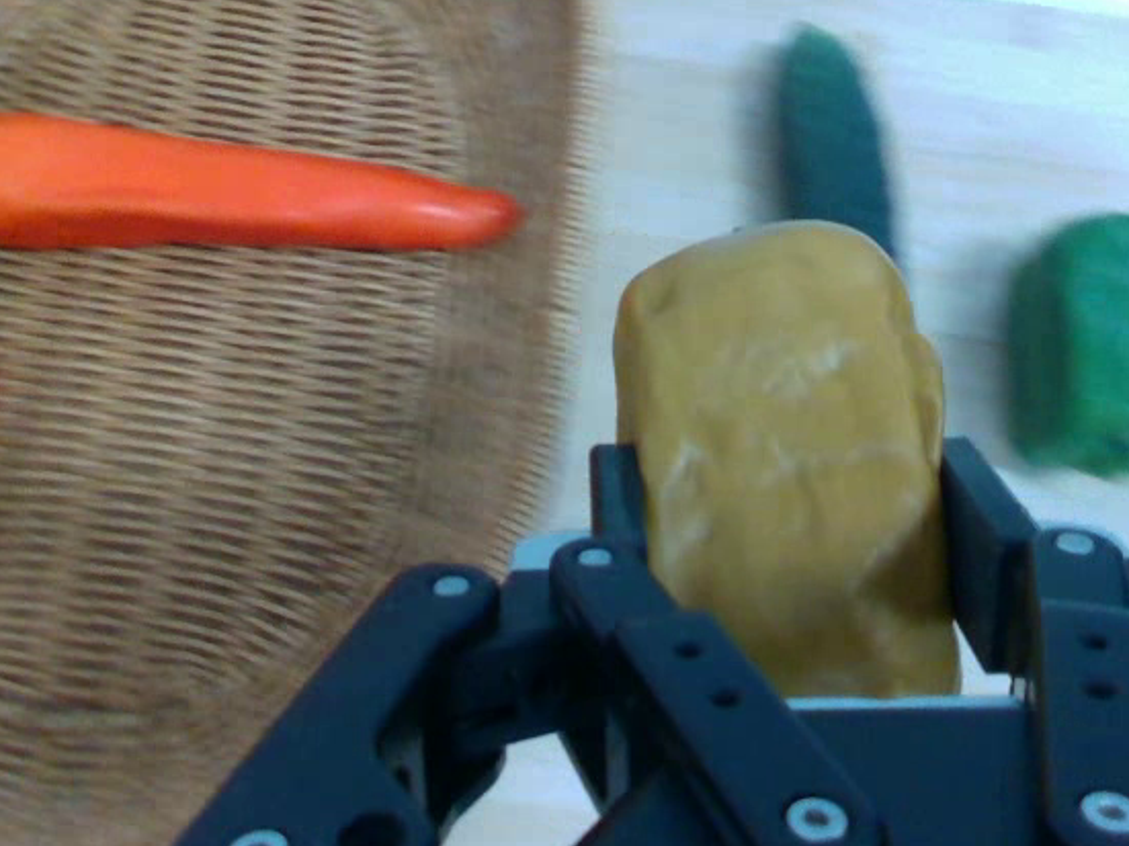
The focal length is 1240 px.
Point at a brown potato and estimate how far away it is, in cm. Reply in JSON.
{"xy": [787, 439], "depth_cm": 18.0}
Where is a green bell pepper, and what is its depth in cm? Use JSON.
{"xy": [1123, 343], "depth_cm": 37.3}
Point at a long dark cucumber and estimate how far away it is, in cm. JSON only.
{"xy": [834, 132], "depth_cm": 41.8}
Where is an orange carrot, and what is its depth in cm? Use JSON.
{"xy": [214, 187], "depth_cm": 39.4}
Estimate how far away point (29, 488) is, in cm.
38.4
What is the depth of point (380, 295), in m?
0.413
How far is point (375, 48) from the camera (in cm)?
44.4
